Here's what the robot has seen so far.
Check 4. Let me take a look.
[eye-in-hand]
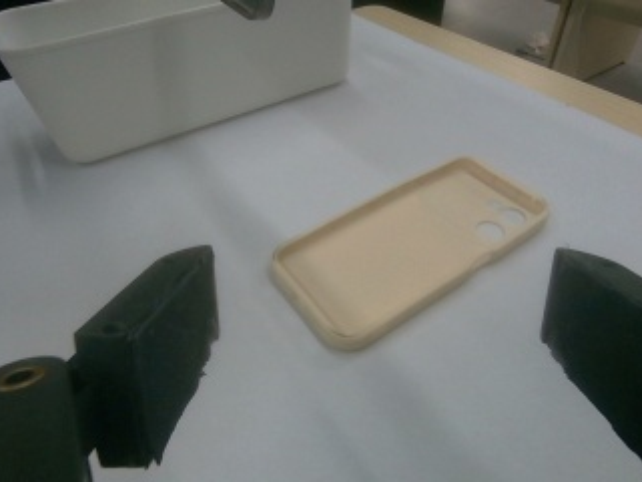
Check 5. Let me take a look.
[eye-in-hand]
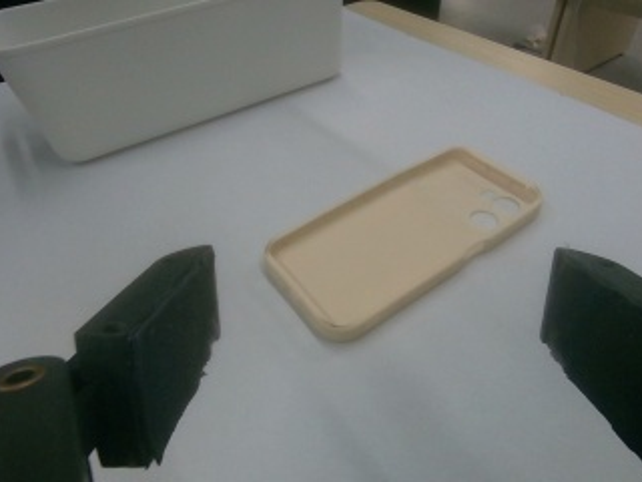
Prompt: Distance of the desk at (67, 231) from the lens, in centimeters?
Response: 29.6 centimetres

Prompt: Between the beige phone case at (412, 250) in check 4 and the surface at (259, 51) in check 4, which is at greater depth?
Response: the surface at (259, 51) in check 4

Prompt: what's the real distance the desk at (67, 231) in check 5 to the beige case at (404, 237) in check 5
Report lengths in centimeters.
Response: 22.1 centimetres

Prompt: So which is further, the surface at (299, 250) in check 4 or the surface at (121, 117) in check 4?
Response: the surface at (121, 117) in check 4

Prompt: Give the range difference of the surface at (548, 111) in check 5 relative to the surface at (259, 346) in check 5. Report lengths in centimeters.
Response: 13.3 centimetres

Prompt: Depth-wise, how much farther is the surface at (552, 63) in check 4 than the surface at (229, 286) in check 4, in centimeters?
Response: 141.2 centimetres

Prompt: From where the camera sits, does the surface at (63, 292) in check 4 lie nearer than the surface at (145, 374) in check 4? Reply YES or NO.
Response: NO

